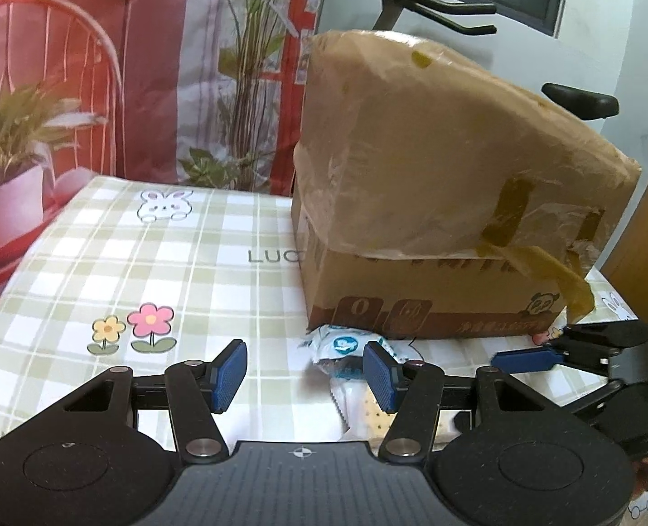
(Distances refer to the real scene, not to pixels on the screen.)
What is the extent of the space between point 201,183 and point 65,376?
519 millimetres

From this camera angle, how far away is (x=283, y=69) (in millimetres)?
668

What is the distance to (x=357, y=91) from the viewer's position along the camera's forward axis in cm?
16.2

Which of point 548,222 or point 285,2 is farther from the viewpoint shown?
point 285,2

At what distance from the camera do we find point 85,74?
1.034 feet

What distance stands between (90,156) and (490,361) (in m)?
0.57

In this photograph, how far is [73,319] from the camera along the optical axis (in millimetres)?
230

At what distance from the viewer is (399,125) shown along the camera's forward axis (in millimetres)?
167

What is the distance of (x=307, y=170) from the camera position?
27.5 centimetres

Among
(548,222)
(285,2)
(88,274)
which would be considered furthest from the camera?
(285,2)

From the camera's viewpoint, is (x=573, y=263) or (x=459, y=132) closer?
(x=459, y=132)

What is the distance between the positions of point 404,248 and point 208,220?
249mm

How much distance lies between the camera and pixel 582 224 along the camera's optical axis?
0.715ft

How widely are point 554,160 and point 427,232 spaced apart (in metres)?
0.11

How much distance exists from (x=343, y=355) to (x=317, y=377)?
0.143 ft

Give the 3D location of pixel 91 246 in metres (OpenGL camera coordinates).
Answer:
(-0.248, 0.019, -0.302)

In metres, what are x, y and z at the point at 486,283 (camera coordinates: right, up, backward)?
(0.134, -0.016, -0.257)

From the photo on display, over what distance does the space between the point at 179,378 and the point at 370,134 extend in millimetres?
147

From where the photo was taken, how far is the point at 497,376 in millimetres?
88

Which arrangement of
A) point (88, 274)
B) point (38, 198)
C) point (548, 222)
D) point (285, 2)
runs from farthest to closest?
1. point (285, 2)
2. point (38, 198)
3. point (88, 274)
4. point (548, 222)

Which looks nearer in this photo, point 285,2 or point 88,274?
point 88,274

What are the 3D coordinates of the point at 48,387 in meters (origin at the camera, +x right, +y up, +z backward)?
(-0.203, -0.093, -0.177)

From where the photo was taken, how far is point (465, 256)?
0.23m
